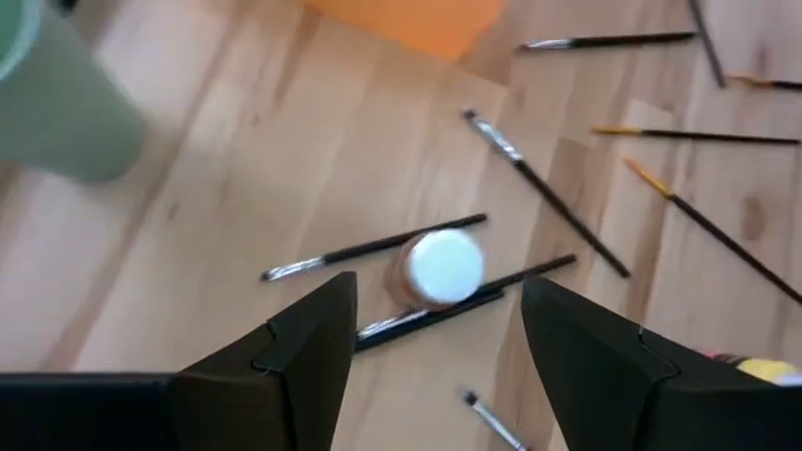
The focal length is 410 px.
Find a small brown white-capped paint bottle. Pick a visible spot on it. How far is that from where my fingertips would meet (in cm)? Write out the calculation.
Where the fingertips would meet: at (441, 300), depth ≈ 11.0 cm
Small brown white-capped paint bottle: at (435, 273), depth ≈ 14.8 cm
Ahead = object depth − fingertip depth = 14.8 − 11.0 = 3.8 cm
Right of the fingertips ≈ 0.1 cm
Down from the fingertips ≈ -0.3 cm
Distance = √(ahead² + right² + down²) = √(3.8² + 0.1² + (-0.3)²) = 3.8 cm
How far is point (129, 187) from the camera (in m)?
0.23
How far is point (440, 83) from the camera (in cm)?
27.1
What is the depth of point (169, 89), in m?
0.24
